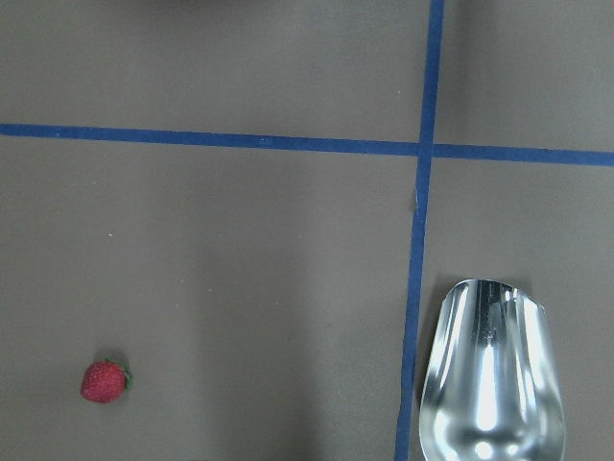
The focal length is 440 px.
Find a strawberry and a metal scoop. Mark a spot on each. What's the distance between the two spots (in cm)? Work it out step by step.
Strawberry: at (107, 378), depth ≈ 33.7 cm
Metal scoop: at (491, 405), depth ≈ 31.8 cm
Difference across the image ≈ 28.4 cm
Depth difference = 33.7 - 31.8 = 1.9 cm
Distance = sqrt(difference across the image^2 + depth difference^2) = sqrt(28.4^2 + 1.9^2) = 28.5 cm
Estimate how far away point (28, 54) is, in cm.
34.9
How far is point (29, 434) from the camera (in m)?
0.37
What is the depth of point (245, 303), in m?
0.35
